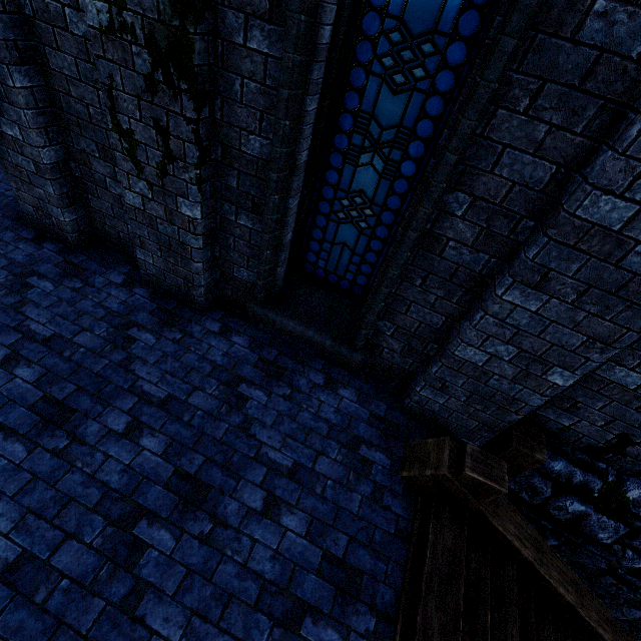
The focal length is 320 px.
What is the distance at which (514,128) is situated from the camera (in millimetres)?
2137

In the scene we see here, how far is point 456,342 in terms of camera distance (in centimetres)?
305

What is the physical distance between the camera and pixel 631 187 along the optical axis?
1.88m

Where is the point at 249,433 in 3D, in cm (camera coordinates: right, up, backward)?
(-73, -116, -331)

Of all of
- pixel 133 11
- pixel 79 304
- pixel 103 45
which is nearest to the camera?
pixel 133 11

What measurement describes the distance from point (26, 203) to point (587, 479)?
7.67m

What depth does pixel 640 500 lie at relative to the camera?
3506 millimetres

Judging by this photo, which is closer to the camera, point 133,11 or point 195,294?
point 133,11

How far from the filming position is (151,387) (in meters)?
3.40

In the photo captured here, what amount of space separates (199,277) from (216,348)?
2.88ft

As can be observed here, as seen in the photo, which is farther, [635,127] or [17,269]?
[17,269]

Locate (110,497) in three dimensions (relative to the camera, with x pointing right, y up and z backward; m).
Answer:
(-1.75, -1.48, -2.68)

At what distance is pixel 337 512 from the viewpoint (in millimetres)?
2994

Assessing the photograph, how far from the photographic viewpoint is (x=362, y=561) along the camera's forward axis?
278 centimetres

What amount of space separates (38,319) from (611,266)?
537 cm

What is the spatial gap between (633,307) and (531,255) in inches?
30.7

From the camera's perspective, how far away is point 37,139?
3.52 metres

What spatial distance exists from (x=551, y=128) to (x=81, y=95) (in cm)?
423

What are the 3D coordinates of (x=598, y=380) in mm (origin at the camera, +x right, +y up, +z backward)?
(2617, -561, -3018)

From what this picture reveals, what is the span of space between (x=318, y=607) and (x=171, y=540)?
50.4 inches

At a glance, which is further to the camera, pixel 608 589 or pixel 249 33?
pixel 608 589

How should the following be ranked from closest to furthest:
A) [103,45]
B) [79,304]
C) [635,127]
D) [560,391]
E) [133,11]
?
[635,127], [133,11], [103,45], [560,391], [79,304]

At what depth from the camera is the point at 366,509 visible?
10.1 ft
